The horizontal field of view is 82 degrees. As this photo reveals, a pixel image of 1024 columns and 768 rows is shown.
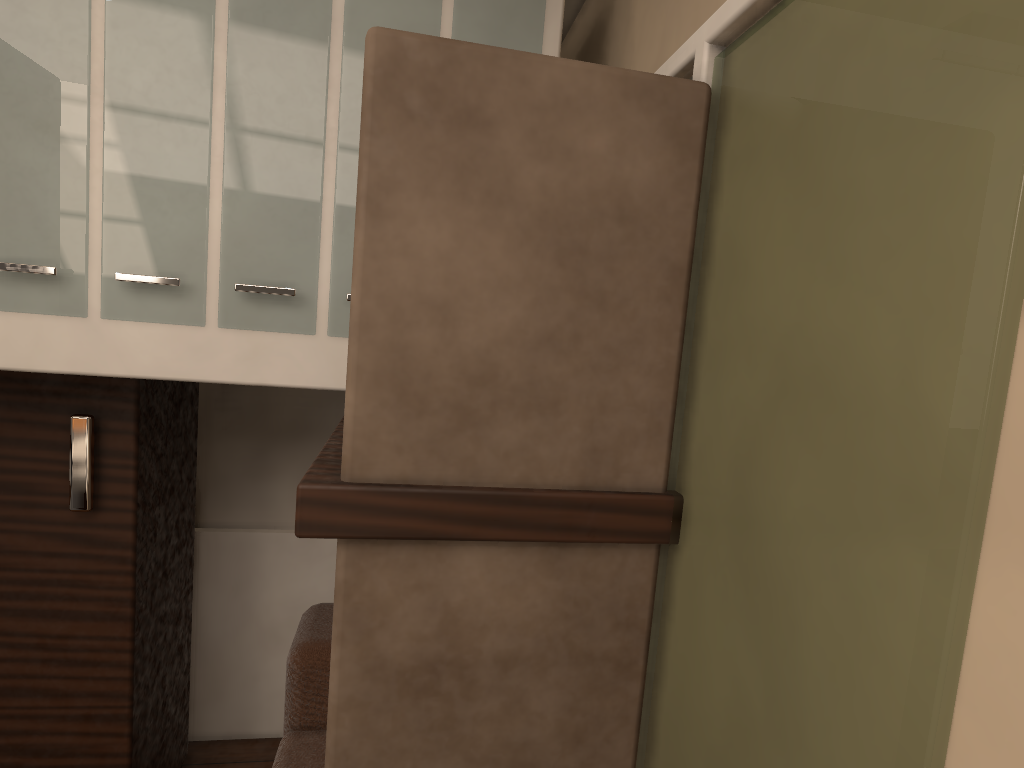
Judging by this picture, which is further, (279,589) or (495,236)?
(279,589)

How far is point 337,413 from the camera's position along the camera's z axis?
2.585m

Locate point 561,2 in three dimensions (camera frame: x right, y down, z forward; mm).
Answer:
(136, -1051, 1608)

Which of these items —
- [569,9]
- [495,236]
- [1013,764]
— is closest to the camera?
[1013,764]

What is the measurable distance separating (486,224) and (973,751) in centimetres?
92.4

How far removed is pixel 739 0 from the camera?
38.38 inches

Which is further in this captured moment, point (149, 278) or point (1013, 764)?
point (149, 278)

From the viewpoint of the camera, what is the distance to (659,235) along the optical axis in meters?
1.087

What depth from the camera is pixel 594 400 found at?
3.615 feet

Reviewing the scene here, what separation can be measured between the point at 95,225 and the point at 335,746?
1.352 meters

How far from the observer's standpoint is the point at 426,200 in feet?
3.310

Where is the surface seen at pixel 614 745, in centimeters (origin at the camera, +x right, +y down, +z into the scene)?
(20.9, 73.8, 119.2)

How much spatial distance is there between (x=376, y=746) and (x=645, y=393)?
33.12 inches

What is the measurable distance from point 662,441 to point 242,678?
2.370 m

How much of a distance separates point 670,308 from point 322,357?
37.91 inches

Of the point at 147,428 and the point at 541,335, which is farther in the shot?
the point at 147,428

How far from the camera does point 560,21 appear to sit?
161.4 centimetres

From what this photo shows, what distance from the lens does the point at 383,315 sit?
101.8 cm

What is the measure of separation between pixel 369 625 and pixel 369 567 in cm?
11.1

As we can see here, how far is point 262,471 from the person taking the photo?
2.558 metres

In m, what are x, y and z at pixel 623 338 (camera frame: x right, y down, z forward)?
(0.210, -0.086, 1.098)

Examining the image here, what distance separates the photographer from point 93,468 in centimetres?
177.6

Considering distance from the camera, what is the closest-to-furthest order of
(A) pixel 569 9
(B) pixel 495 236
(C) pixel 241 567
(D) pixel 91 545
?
(B) pixel 495 236 < (D) pixel 91 545 < (A) pixel 569 9 < (C) pixel 241 567
